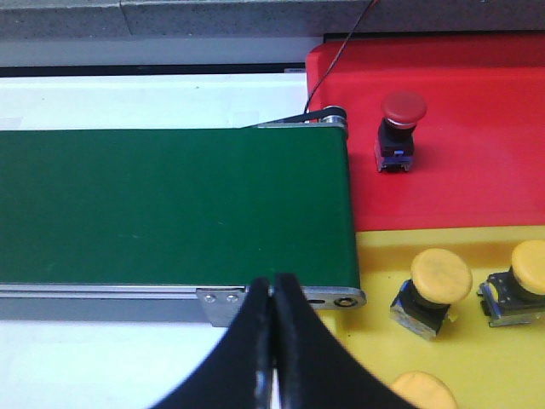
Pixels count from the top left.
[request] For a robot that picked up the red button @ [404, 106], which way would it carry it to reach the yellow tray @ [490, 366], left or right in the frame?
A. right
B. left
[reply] A.
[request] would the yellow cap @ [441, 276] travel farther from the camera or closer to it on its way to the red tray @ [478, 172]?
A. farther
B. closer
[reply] A.
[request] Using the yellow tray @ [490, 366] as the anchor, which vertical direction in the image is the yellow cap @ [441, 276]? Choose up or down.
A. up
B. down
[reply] A.
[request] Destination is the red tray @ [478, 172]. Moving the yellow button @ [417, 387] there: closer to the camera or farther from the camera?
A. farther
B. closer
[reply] A.
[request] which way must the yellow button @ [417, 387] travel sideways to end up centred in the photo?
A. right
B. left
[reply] B.
